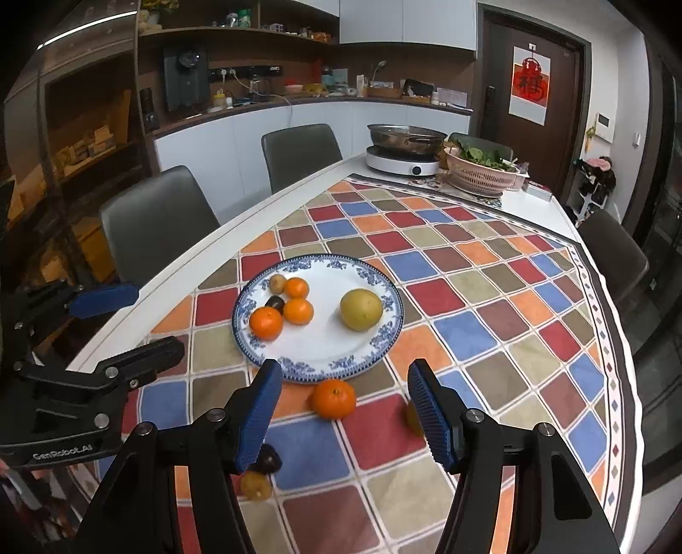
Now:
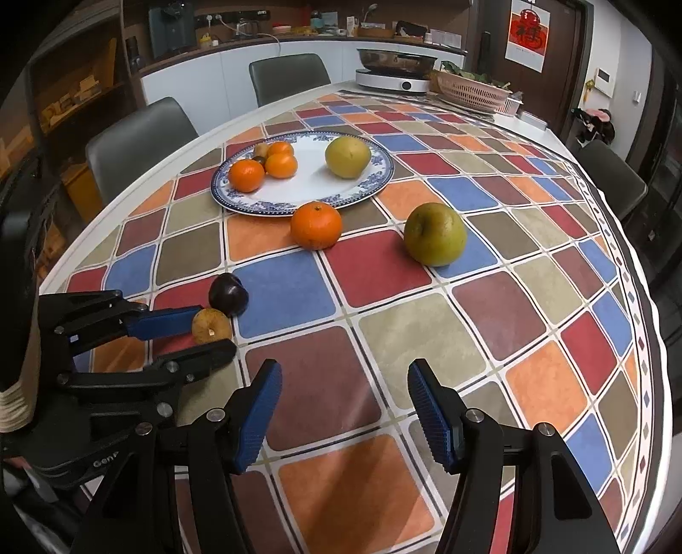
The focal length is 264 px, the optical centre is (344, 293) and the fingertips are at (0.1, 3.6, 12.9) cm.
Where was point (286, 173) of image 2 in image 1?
[303, 320]
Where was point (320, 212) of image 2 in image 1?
[339, 394]
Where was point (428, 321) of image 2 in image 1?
[420, 478]
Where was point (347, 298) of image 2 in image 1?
[358, 462]
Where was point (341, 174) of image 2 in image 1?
[354, 328]
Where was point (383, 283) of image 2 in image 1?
[387, 449]
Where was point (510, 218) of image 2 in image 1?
[507, 358]
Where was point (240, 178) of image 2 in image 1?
[260, 331]
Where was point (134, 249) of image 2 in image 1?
[163, 380]
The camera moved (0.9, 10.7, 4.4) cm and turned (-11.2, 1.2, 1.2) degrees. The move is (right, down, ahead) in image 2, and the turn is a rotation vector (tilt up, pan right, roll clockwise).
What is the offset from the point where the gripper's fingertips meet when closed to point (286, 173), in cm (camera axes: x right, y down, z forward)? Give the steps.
In image 1: (303, 320)
Lens distortion: too large to triangulate
Depth by eye ≈ 26.5 cm
Right of the camera ≈ -6.5 cm
Down from the camera ≈ -13.3 cm
Offset = (right, down, depth) - fingertips = (-6.5, -13.3, 26.5) - (0.1, 3.6, 12.9) = (-6.6, -16.9, 13.6) cm
Between the fingers? no
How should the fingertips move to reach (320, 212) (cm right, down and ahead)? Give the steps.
In image 1: (339, 394)
Lens distortion: too large to triangulate
Depth by eye ≈ 19.0 cm
Right of the camera ≈ -1.8 cm
Down from the camera ≈ -6.1 cm
Offset = (right, down, depth) - fingertips = (-1.8, -6.1, 19.0) - (0.1, 3.6, 12.9) = (-1.9, -9.7, 6.1) cm
Between the fingers? no
